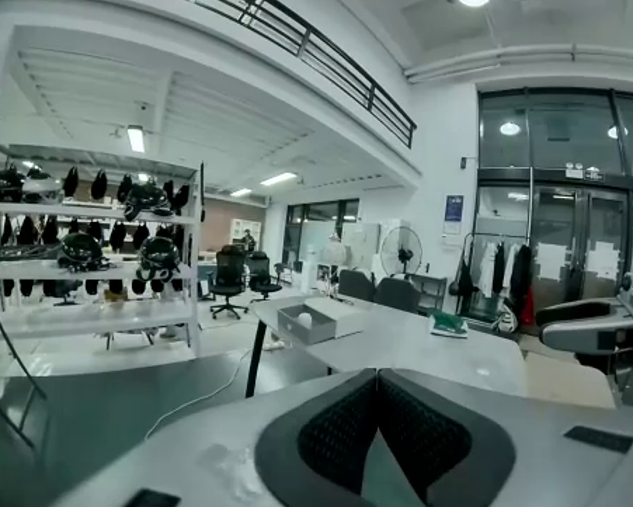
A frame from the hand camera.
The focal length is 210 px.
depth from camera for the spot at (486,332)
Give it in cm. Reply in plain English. The camera is separated from the spot at (486,332) by 239.1 cm.
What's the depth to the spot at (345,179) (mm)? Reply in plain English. The estimated depth of the spot at (345,179) from the camera is 4728 mm.
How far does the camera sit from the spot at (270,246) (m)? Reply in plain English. Along the camera's viewing axis, the spot at (270,246) is 7.000 m out.
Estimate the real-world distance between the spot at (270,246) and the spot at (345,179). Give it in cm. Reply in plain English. The distance separating the spot at (270,246) and the spot at (345,179) is roughly 344.1 cm.
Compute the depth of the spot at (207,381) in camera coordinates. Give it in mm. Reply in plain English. From the viewpoint of this photo, the spot at (207,381) is 1400 mm away.
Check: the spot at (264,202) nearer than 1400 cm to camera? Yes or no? Yes.
